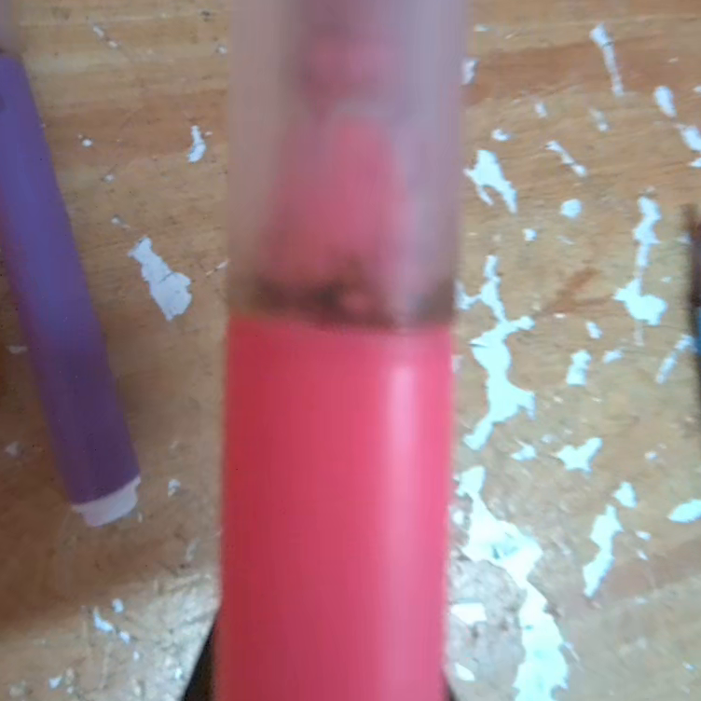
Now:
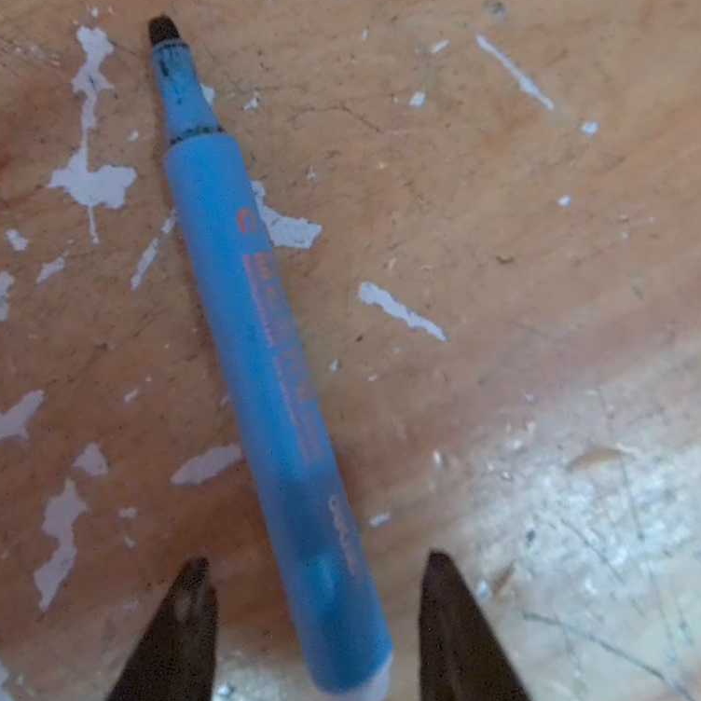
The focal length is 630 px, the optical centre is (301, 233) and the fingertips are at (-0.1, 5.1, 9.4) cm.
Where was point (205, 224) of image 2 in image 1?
out of view
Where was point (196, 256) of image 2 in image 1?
out of view
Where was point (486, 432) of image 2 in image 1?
out of view
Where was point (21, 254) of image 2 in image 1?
[595, 340]
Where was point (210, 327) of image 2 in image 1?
out of view
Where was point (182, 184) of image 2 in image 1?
out of view
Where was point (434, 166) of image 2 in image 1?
out of view
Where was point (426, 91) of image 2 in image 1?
out of view
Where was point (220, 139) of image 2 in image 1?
out of view
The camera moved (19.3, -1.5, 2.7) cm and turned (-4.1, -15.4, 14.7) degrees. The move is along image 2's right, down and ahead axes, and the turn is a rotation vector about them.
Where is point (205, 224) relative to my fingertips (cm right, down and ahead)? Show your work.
Match in image 1: out of view, so can't triangulate
Estimated depth ≈ 11.5 cm
Right of the camera = (x - centre x) · depth / focal length = (205 - 301) · 11.5 / 630 = -1.8 cm
Down from the camera = (y - centre y) · depth / focal length = (224 - 233) · 11.5 / 630 = -0.2 cm
From the fingertips = (right, down, depth) - fingertips = (-1.8, -0.2, 11.5) - (-0.1, 5.1, 9.4) = (-1.7, -5.3, 2.1) cm
Is that point where the fingertips would close? no
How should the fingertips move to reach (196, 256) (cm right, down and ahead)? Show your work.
Match in image 1: out of view, so can't triangulate
Estimated depth ≈ 11.6 cm
Right of the camera = (x - centre x) · depth / focal length = (196 - 301) · 11.6 / 630 = -1.9 cm
Down from the camera = (y - centre y) · depth / focal length = (256 - 233) · 11.6 / 630 = 0.4 cm
From the fingertips = (right, down, depth) - fingertips = (-1.9, 0.4, 11.6) - (-0.1, 5.1, 9.4) = (-1.8, -4.7, 2.2) cm
Is that point where the fingertips would close? no
